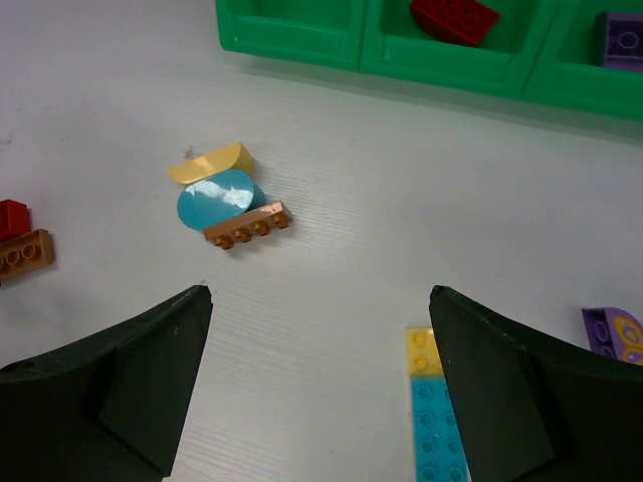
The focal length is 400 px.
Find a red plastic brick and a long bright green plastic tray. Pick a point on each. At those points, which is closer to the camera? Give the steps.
Red plastic brick: at (460, 22), depth ~ 30.5 cm
Long bright green plastic tray: at (534, 57), depth ~ 26.3 cm
Depths: 26.3 < 30.5
Closer: long bright green plastic tray
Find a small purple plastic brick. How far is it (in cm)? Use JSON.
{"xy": [619, 30], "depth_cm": 28.9}
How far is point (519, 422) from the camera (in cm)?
8.1
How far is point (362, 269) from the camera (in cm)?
30.3
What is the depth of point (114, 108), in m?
0.366
